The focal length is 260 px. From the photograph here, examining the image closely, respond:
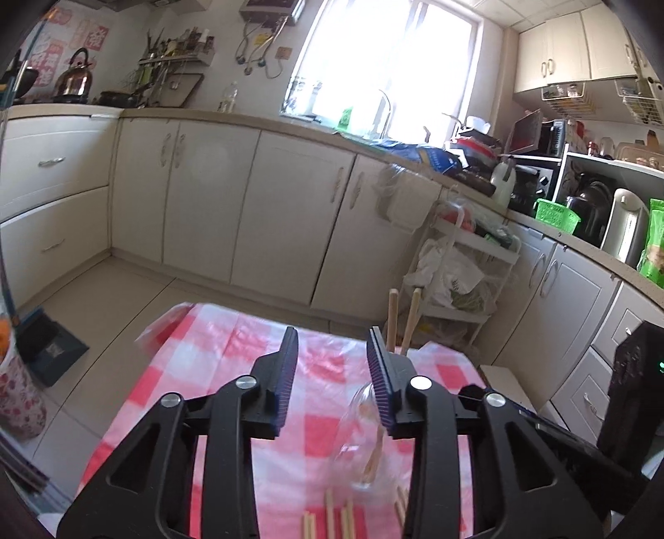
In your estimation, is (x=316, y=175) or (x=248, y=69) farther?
(x=248, y=69)

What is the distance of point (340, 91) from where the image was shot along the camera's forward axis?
1286mm

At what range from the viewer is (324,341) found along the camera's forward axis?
380 millimetres

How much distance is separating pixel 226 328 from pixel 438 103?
1745 millimetres

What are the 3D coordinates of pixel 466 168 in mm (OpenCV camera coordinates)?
(648, -484, 1024)

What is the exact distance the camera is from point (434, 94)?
1.28 meters

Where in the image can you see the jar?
(361, 440)

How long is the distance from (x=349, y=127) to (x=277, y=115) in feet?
1.40

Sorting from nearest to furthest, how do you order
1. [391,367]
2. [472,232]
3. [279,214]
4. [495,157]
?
1. [391,367]
2. [472,232]
3. [279,214]
4. [495,157]

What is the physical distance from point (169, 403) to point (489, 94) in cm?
199.3

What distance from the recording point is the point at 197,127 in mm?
805

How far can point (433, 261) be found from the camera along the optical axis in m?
0.84

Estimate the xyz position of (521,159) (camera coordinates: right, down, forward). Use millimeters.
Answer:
(1072, -621, 1032)

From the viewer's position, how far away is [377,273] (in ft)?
3.43

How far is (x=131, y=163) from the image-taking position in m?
0.83

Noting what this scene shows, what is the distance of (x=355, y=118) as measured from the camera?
1.34 m

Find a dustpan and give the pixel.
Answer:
[50,348]

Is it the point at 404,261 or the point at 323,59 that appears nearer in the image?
the point at 404,261

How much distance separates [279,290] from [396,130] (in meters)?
1.18
